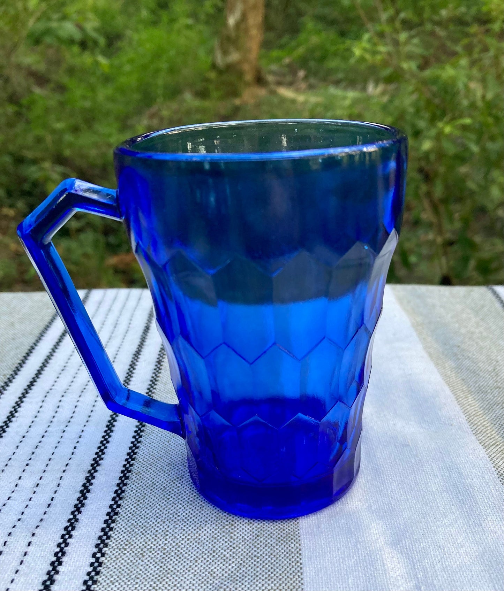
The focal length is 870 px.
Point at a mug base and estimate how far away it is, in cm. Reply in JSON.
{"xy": [275, 493], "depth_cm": 26.8}
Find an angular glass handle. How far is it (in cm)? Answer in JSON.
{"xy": [73, 302], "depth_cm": 26.6}
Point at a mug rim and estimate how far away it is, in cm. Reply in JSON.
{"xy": [260, 156], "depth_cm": 22.6}
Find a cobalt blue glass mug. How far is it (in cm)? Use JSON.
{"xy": [248, 293], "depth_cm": 24.2}
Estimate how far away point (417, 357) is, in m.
0.36
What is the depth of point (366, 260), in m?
0.24
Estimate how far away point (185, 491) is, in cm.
28.3
